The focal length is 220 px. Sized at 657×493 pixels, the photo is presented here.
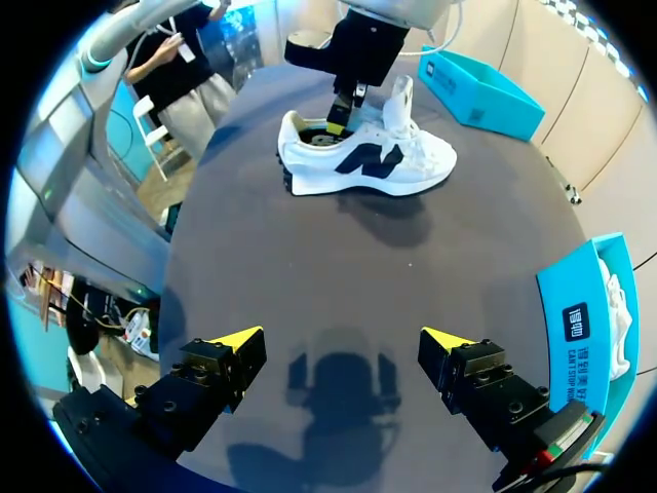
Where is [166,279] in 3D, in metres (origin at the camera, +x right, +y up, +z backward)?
(-0.297, -0.046, -0.274)

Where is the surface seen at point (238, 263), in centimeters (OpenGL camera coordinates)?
(-15.0, -1.5, -28.6)

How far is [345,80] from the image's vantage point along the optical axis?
176 millimetres

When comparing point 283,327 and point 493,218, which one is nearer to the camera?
point 283,327

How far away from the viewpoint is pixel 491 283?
0.873 ft

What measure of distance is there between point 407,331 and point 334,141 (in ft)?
0.915

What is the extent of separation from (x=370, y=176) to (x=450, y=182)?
16.0cm

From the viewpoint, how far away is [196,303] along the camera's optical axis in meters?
0.261

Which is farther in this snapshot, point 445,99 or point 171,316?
point 445,99

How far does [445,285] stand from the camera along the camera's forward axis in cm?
26.9

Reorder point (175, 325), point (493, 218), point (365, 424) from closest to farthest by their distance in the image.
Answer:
point (365, 424) → point (175, 325) → point (493, 218)

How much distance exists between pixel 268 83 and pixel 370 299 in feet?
2.510

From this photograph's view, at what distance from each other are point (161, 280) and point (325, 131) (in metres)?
0.729

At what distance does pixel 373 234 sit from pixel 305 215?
0.341ft

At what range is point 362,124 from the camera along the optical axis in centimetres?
24.1

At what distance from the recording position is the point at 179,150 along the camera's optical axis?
1.585m

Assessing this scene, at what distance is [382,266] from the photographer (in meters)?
0.281

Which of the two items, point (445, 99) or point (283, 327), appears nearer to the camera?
point (283, 327)

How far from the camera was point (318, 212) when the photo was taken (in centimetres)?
31.7

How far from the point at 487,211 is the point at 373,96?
425 millimetres

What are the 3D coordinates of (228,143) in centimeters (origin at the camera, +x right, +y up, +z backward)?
(-26.5, 25.4, -40.4)

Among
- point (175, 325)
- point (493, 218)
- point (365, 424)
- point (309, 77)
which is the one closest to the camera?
point (365, 424)

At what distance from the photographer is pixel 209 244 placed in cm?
29.8
